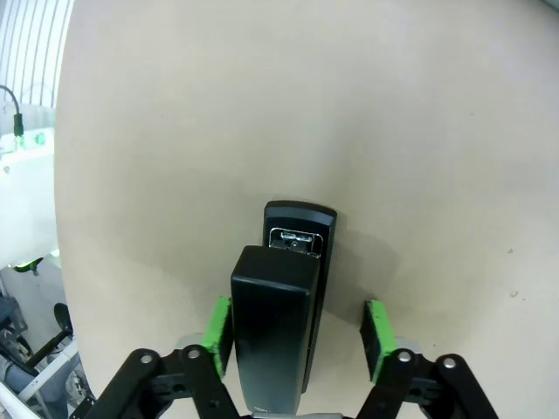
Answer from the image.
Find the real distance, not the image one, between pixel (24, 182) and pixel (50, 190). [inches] 1.4 inches.
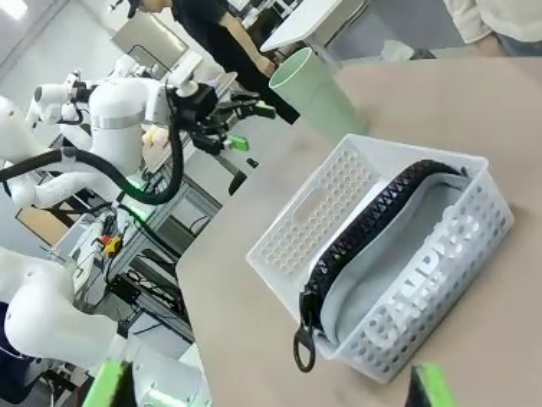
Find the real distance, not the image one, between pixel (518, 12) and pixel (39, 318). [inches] 33.7 inches.
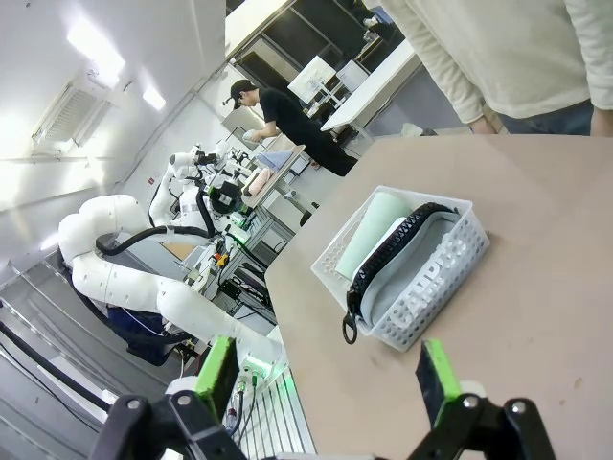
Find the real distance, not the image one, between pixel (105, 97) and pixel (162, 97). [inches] 62.5 inches.
